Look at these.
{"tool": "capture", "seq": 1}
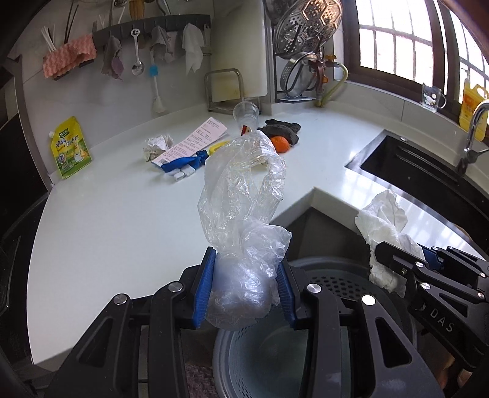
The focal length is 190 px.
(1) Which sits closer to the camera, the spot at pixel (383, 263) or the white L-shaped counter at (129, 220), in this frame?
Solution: Comparing how far the spot at pixel (383, 263) and the white L-shaped counter at (129, 220) are from the camera, the nearer is the spot at pixel (383, 263).
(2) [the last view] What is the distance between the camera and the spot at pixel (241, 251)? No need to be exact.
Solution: Looking through the camera, the spot at pixel (241, 251) is about 4 in away.
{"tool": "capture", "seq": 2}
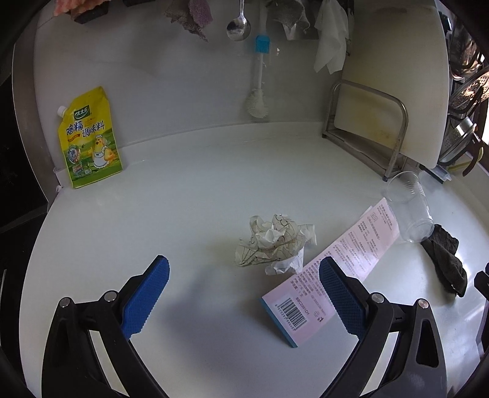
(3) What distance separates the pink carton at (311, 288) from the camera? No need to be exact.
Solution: The z-distance from the camera to the pink carton at (311, 288) is 6 in.
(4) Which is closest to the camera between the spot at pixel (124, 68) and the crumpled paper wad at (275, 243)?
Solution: When the spot at pixel (124, 68) and the crumpled paper wad at (275, 243) are compared by distance to the camera, the closer is the crumpled paper wad at (275, 243).
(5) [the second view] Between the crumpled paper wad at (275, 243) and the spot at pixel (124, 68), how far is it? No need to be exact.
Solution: Between the spot at pixel (124, 68) and the crumpled paper wad at (275, 243), the distance is 14 in.
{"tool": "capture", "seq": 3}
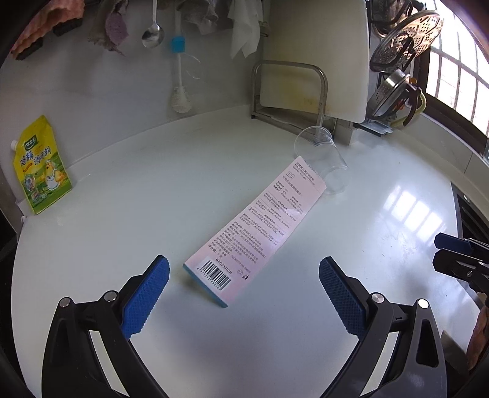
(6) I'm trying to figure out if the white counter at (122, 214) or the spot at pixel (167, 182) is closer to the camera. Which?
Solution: Between the white counter at (122, 214) and the spot at pixel (167, 182), the one closer to the camera is the white counter at (122, 214).
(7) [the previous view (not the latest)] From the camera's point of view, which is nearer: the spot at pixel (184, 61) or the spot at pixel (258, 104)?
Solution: Comparing the spot at pixel (184, 61) with the spot at pixel (258, 104), the nearer to the camera is the spot at pixel (184, 61).
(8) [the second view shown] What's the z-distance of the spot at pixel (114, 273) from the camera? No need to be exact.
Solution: The camera is separated from the spot at pixel (114, 273) by 6 in.
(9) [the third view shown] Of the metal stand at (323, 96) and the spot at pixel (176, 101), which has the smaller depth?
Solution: Between the metal stand at (323, 96) and the spot at pixel (176, 101), the one that comes first in depth is the metal stand at (323, 96).
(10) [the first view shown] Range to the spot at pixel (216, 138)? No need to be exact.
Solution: In camera coordinates, the spot at pixel (216, 138) has a depth of 16 in.
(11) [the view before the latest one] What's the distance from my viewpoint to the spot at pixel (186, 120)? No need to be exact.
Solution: In camera coordinates, the spot at pixel (186, 120) has a depth of 13 in.
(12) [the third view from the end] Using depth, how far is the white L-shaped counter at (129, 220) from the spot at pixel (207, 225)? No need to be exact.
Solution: As the crow flies, the white L-shaped counter at (129, 220) to the spot at pixel (207, 225) is 7 in.
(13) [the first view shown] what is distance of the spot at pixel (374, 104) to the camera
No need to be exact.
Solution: The distance from the camera to the spot at pixel (374, 104) is 21 in.
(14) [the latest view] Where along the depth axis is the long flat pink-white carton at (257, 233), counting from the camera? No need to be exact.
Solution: In camera coordinates, the long flat pink-white carton at (257, 233) has a depth of 7 in.
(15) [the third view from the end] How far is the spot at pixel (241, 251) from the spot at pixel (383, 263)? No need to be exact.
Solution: From the spot at pixel (241, 251) to the spot at pixel (383, 263) it is 5 in.
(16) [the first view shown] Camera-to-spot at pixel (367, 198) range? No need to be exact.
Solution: From the look of it, the spot at pixel (367, 198) is 9 in from the camera.
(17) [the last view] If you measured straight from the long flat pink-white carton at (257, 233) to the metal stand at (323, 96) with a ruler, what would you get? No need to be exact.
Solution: A straight line from the long flat pink-white carton at (257, 233) to the metal stand at (323, 96) would be 11 in long.
